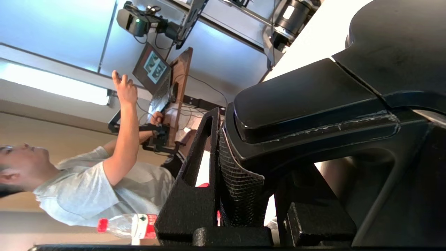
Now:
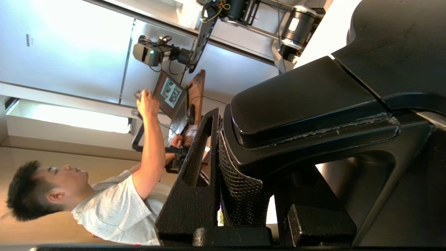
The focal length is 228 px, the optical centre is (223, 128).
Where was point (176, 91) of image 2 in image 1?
[160, 66]
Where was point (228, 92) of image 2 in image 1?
[214, 75]
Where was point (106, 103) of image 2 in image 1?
[83, 70]
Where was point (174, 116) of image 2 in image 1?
[155, 93]
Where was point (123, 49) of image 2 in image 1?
[107, 14]
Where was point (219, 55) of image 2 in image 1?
[209, 35]
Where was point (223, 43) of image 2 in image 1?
[214, 23]
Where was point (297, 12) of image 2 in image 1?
[294, 0]
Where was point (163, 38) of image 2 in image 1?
[152, 8]
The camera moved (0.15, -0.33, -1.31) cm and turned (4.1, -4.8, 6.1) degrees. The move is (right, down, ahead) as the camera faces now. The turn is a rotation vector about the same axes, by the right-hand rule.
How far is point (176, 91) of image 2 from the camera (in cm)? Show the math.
In image 1: (160, 66)
Lens distortion: small
Corrected for the turn = (160, 66) rotated by (-4.1, 4.8, -6.1) degrees = (176, 90)
Disparity in y = 90 − 91 = -1 px, too small to triangulate
Estimated depth ≈ 135.8 cm
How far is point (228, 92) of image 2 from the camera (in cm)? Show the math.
In image 1: (214, 75)
Lens distortion: small
Corrected for the turn = (214, 75) rotated by (-4.1, 4.8, -6.1) degrees = (228, 92)
Disparity in x = 228 − 228 = 0 px, too small to triangulate
Estimated depth ≈ 176.9 cm
